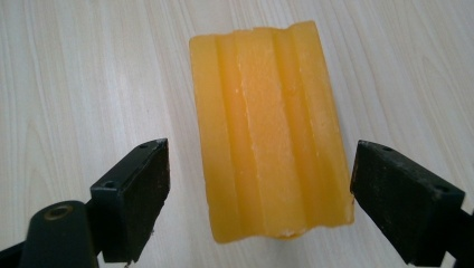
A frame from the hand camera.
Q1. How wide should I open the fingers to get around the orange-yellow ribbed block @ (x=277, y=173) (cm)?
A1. 7.1

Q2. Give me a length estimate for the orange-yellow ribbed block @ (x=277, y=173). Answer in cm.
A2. 11.1

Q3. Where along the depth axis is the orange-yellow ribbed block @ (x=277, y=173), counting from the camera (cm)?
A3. 12.0

